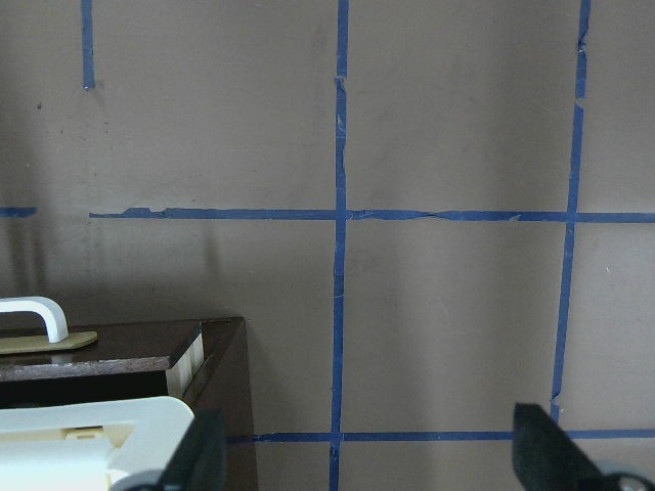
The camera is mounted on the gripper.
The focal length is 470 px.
[request] Is the point at (64, 181) or the point at (60, 353) the nearer one?
Options: the point at (60, 353) | the point at (64, 181)
[reply] the point at (60, 353)
[request] I'm trying to figure out if the point at (1, 365) or the point at (515, 33) is closer to the camera. Which?
Options: the point at (1, 365) | the point at (515, 33)
[reply] the point at (1, 365)
[request] Distance of the point at (64, 181) relative to the point at (1, 365)?
Options: 78.7 centimetres | 20.3 centimetres | 39.9 centimetres
[reply] 20.3 centimetres
